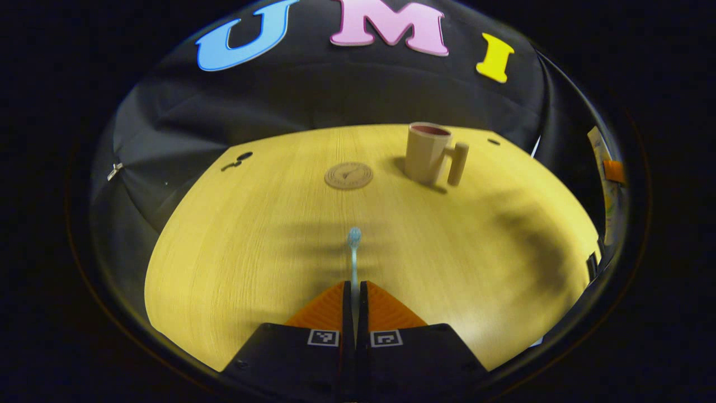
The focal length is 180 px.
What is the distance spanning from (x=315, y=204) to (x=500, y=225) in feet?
0.983

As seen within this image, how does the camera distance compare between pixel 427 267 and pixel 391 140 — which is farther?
pixel 391 140

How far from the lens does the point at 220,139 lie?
452 mm

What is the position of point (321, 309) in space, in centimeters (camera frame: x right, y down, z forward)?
(-2.2, 7.2, 9.1)

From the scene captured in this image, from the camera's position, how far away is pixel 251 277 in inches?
6.89

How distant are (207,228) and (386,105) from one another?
0.594 metres

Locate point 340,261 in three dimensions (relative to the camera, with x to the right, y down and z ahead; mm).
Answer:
(-20, 72, 196)

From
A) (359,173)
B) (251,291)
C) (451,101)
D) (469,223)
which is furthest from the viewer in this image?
(451,101)

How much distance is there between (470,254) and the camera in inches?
7.31

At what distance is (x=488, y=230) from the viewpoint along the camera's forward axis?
0.688 feet

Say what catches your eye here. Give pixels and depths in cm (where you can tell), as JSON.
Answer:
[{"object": "pale blue toothbrush", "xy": [353, 252]}, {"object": "round brown coaster", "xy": [348, 175], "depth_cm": 32.8}, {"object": "cable cut-out", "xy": [246, 156]}, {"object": "beige cup", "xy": [426, 153], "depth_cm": 25.5}]

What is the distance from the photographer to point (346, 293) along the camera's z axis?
11.4cm

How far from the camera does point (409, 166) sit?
0.301 metres

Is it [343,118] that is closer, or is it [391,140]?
[391,140]

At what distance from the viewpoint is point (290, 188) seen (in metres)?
0.309

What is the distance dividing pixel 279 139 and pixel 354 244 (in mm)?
514

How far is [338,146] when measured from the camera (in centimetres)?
43.1

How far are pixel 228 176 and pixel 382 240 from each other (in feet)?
1.352
